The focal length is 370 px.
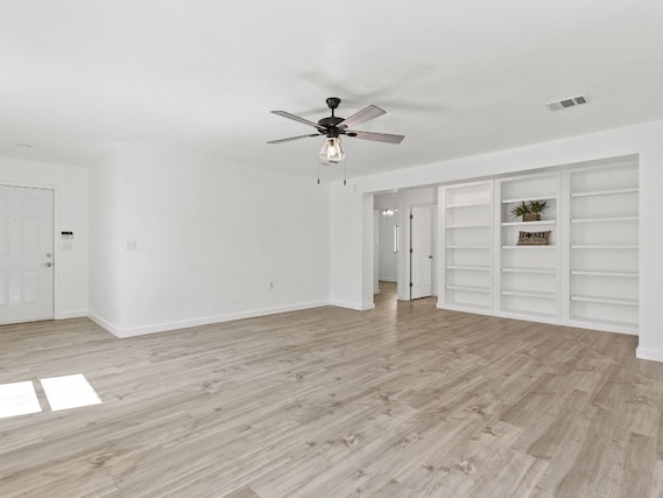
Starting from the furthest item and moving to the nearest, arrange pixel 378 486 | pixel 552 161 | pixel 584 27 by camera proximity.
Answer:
pixel 552 161
pixel 584 27
pixel 378 486

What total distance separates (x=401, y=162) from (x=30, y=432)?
5.25m

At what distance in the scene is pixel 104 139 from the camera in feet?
14.9

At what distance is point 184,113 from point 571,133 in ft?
14.1

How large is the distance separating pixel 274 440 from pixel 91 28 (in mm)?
2746

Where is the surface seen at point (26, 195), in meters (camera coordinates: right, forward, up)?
(-4.71, 5.62, 0.83)

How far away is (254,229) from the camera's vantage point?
6.20m

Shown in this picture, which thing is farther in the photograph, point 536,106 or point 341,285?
point 341,285

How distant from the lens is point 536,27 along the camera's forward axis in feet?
7.47

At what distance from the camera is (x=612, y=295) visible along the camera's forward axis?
548cm

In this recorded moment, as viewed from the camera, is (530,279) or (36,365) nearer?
(36,365)

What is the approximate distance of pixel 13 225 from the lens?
18.1 ft

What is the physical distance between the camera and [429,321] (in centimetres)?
599

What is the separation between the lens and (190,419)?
8.50 ft

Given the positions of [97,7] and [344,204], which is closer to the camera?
[97,7]

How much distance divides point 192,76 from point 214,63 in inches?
12.1

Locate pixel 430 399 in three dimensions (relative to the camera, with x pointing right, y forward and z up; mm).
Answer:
(778, 2962, -1185)

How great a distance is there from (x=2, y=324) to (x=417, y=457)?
6314 millimetres

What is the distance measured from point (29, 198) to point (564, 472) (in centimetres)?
723

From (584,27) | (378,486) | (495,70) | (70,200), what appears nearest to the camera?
(378,486)

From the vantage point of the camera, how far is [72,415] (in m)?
2.63

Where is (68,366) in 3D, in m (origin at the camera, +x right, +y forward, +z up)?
(-2.63, 3.65, -1.17)

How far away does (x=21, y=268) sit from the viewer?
5.59 m
